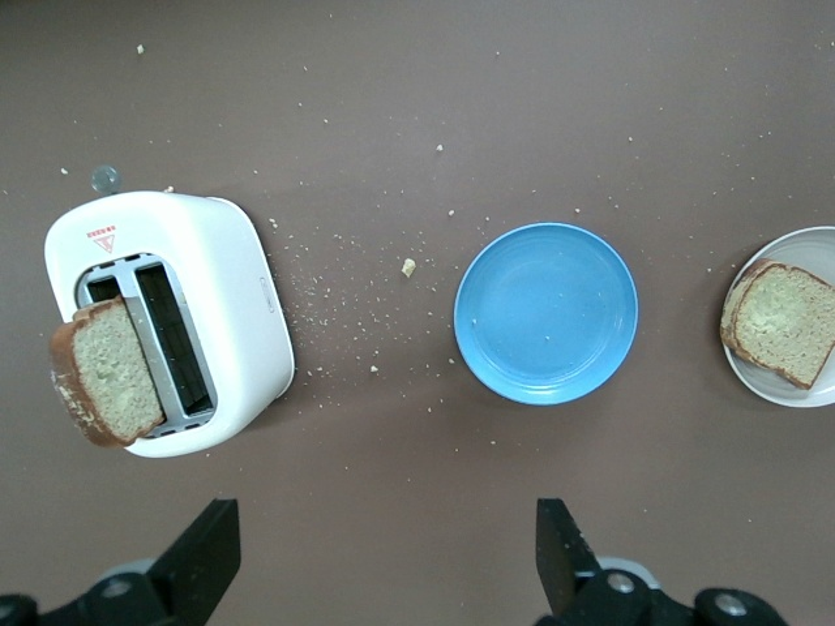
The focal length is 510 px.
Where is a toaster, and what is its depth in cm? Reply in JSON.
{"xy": [184, 260], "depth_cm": 40.2}
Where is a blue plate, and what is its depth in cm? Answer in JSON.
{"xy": [546, 303], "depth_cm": 55.7}
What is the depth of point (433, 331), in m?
0.570
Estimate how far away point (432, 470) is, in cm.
59.5
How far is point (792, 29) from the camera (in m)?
0.517
